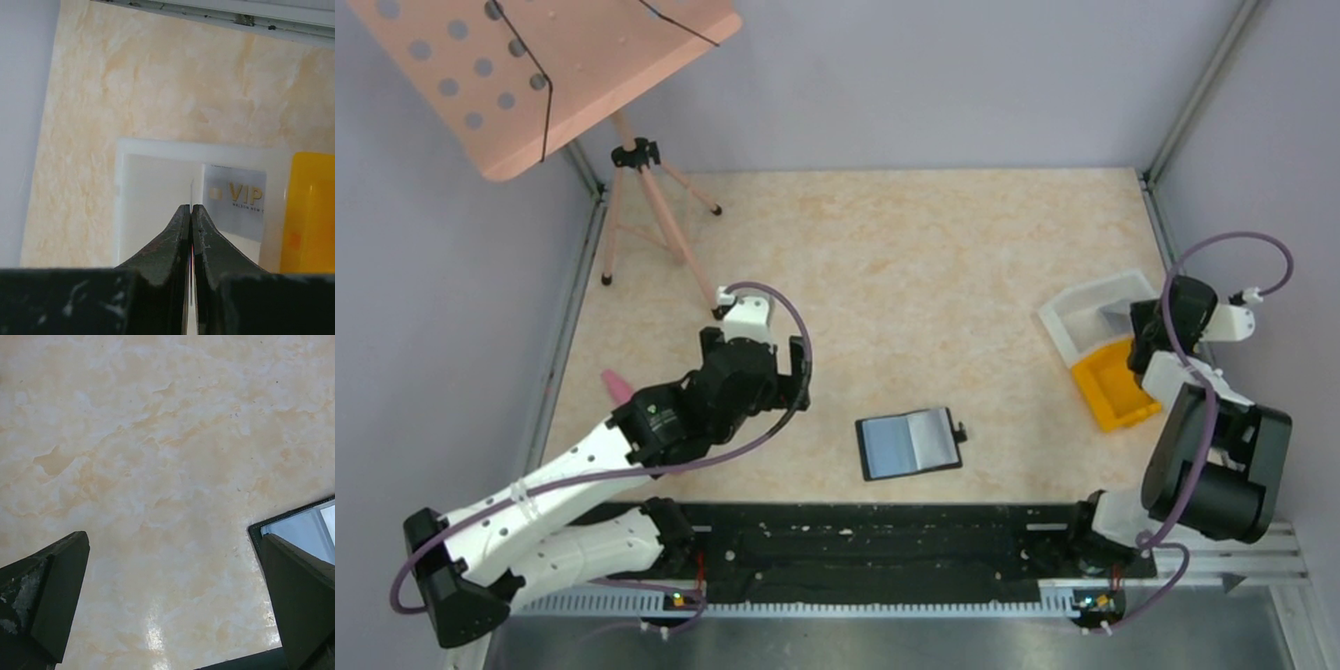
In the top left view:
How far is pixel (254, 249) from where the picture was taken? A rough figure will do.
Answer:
Approx. 20 cm.
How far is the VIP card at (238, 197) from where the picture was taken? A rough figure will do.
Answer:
Approx. 21 cm.
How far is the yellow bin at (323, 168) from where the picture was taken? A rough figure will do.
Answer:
Approx. 11 cm.
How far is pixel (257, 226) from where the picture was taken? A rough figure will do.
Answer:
Approx. 20 cm.
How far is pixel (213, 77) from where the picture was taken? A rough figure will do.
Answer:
Approx. 24 cm.
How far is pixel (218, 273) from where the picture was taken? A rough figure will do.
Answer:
Approx. 7 cm.
